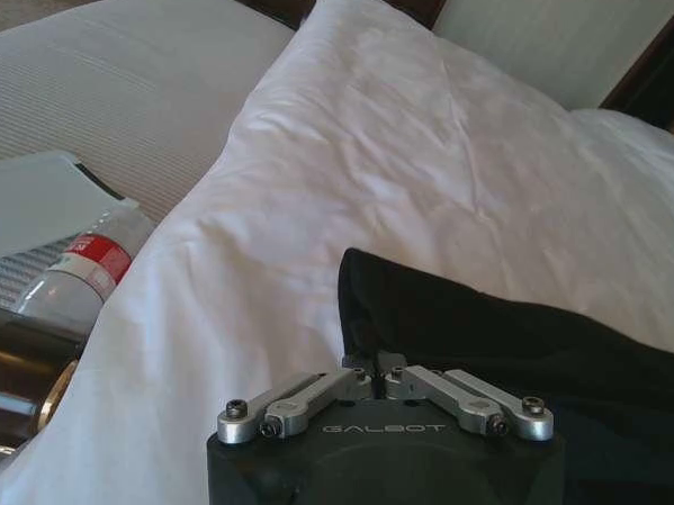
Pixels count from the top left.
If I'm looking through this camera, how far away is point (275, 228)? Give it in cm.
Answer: 38.6cm
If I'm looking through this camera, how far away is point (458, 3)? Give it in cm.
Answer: 317.7cm
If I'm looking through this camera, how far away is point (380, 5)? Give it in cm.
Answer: 139.5cm
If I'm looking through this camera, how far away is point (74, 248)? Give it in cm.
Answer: 42.8cm
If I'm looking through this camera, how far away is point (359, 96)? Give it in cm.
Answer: 70.3cm
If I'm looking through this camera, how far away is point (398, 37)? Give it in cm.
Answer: 114.7cm
